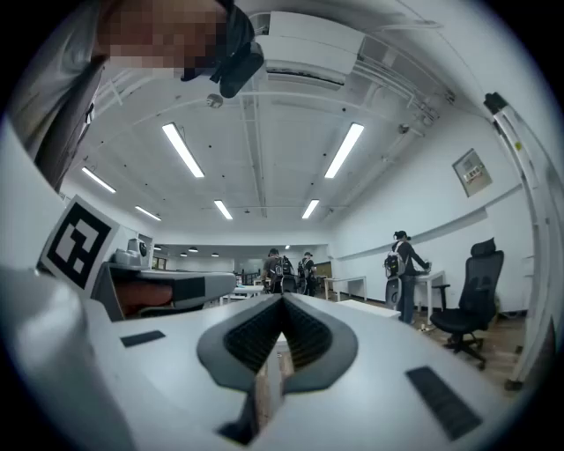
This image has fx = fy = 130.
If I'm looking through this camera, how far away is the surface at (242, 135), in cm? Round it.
225 cm
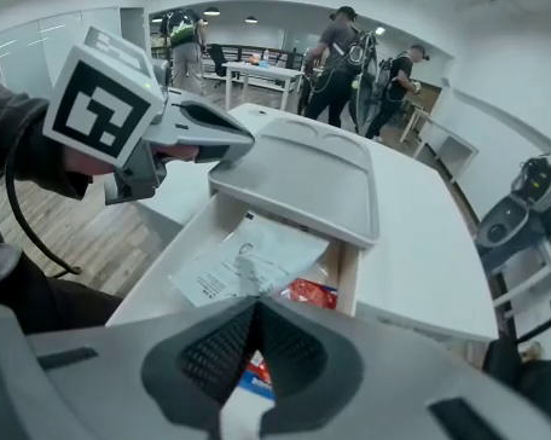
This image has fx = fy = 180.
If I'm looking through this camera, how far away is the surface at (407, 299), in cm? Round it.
22 cm
